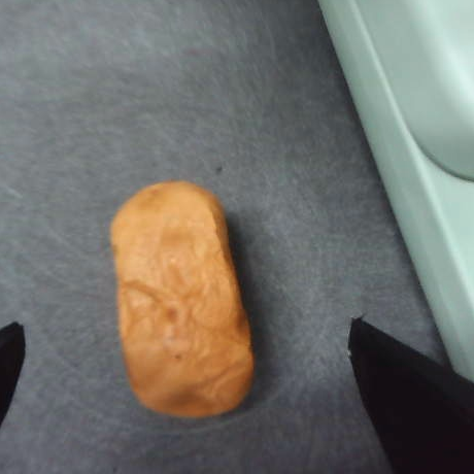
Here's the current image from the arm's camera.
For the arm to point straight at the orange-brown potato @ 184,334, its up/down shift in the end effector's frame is 2.7cm down.
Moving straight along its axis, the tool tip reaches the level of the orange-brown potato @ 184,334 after 4.0cm.
